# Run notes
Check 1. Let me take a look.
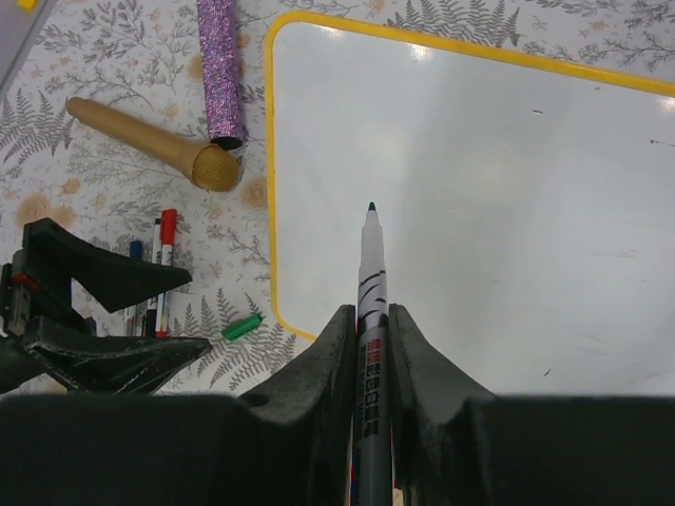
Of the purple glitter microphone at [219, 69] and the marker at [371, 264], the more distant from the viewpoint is the purple glitter microphone.
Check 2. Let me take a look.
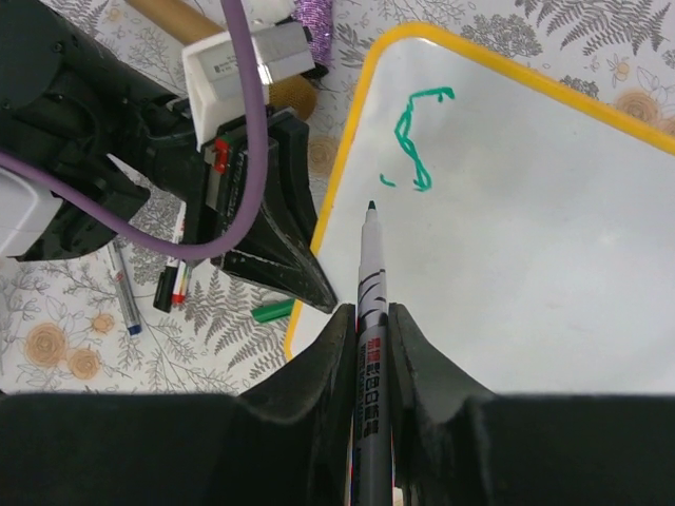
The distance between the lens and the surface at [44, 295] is 43.9 cm.
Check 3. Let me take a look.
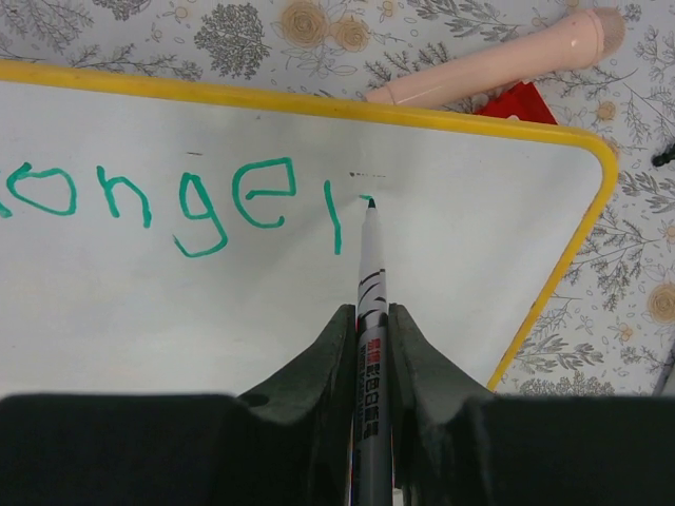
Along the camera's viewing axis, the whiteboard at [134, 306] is 25.3 cm out.
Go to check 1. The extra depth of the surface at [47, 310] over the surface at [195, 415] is 31.2 cm.
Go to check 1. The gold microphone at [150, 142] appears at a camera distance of 51.2 cm.
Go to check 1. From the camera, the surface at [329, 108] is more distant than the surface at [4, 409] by 26.5 cm.
